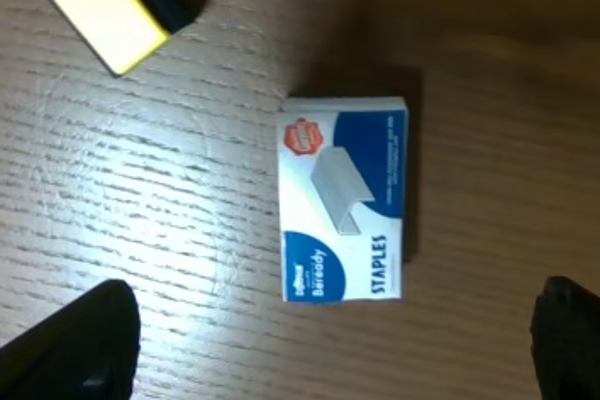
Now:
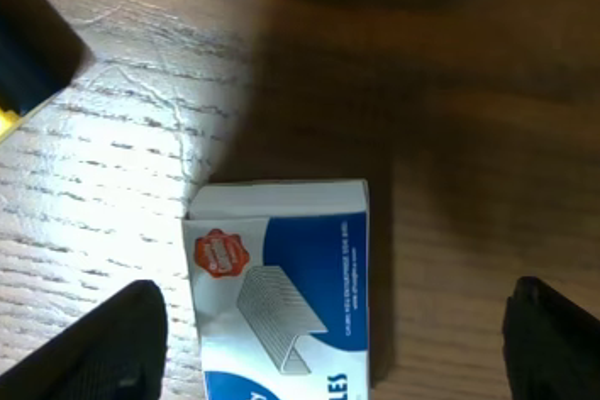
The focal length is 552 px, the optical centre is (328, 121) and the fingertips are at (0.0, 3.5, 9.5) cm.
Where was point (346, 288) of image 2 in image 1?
[389, 167]
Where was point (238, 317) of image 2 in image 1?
[310, 187]
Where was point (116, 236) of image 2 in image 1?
[214, 138]
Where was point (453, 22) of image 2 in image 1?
out of view
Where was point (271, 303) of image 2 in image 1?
[335, 176]
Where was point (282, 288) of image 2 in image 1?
[344, 165]
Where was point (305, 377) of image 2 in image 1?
[356, 236]
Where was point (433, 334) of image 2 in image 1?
[447, 224]
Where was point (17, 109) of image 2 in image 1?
[169, 28]
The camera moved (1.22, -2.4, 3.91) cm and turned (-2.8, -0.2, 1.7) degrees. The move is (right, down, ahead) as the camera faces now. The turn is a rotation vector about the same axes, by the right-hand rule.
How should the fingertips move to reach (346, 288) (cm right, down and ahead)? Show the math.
Same point in image 1: (389, 167)
Lens distortion: small
Corrected for the turn = (389, 167) rotated by (2.8, 0.2, -1.7) degrees = (392, 138)
Shift in y = 138 - 288 = -150 px
Pixels from centre = 138 - 121 = 17 px
Depth = (focal length * move down - pixels from centre * move ahead) / shift = (552 * (-2.4) - 17 * 3.91) / (-150) = (-1324.8 - 66.47) / (-150) = -1391.27 / (-150) = 9.3 cm
Right of the camera = (x - centre x) * depth / focal length = (346 - 328) * 9.3 / 552 = 0.3 cm
Down from the camera = (y - centre y) * depth / focal length = (288 - 121) * 9.3 / 552 = 2.8 cm
From the fingertips = (right, down, depth) - fingertips = (0.3, 2.8, 9.3) - (0.0, 3.5, 9.5) = (0.3, -0.7, -0.2) cm
If I closed now, would that point be between the fingertips? yes
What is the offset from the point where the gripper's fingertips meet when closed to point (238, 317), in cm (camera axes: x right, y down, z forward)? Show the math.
Same point in image 1: (310, 187)
Lens distortion: small
Corrected for the turn = (310, 187) rotated by (2.8, 0.2, -1.7) degrees = (314, 160)
Shift in y = 160 - 317 = -157 px
Pixels from centre = 160 - 121 = 39 px
Depth = (focal length * move down - pixels from centre * move ahead) / shift = (552 * (-2.4) - 39 * 3.91) / (-157) = (-1324.8 - 152.49) / (-157) = -1477.29 / (-157) = 9.4 cm
Right of the camera = (x - centre x) * depth / focal length = (238 - 328) * 9.4 / 552 = -1.5 cm
Down from the camera = (y - centre y) * depth / focal length = (317 - 121) * 9.4 / 552 = 3.3 cm
From the fingertips = (right, down, depth) - fingertips = (-1.5, 3.3, 9.4) - (0.0, 3.5, 9.5) = (-1.5, -0.2, -0.1) cm
If I closed now, would that point be between the fingertips? yes
